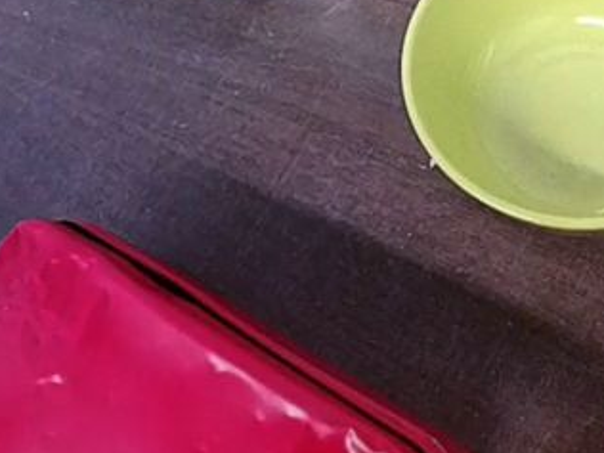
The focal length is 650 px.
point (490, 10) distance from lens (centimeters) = 22
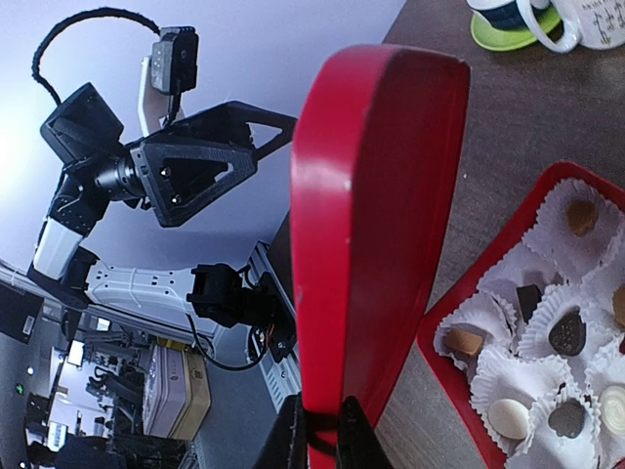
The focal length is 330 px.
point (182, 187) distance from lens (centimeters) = 22
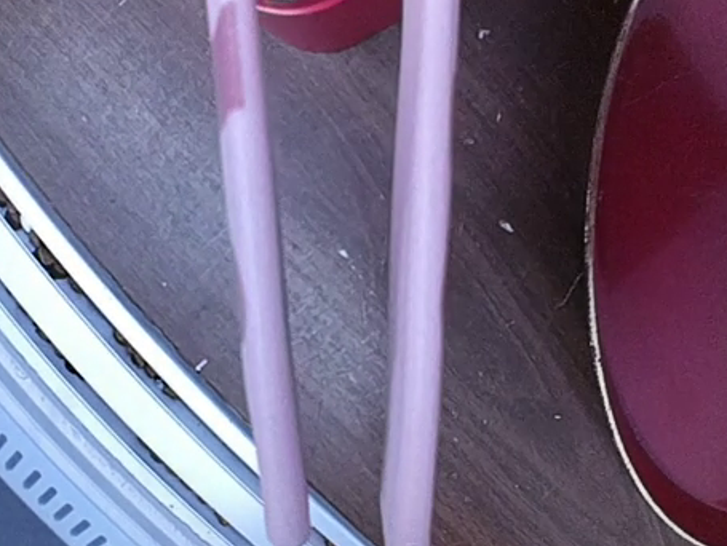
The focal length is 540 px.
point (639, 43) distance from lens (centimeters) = 15
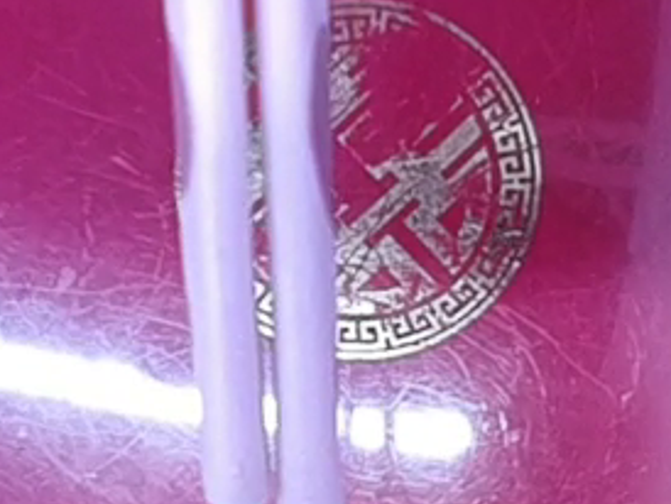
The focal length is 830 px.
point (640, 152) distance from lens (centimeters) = 15
